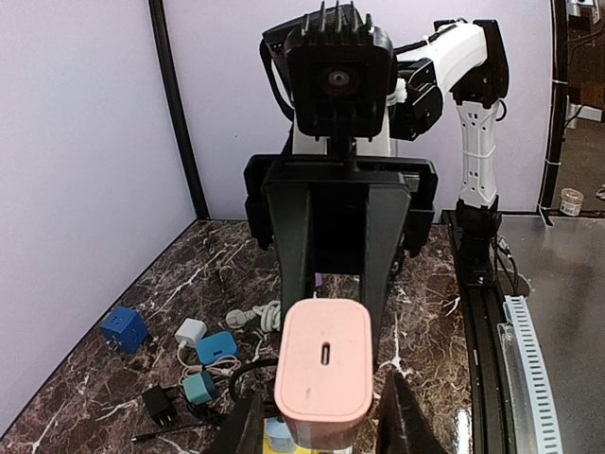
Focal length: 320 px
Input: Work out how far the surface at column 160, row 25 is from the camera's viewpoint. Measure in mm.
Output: 736 mm
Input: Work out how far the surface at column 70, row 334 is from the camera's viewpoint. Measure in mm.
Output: 543 mm
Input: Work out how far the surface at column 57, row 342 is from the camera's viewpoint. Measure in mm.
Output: 508 mm
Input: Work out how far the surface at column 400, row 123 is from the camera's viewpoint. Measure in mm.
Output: 236 mm
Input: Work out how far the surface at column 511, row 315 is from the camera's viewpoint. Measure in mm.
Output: 459 mm
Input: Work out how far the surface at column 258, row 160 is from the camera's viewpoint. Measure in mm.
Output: 170 mm
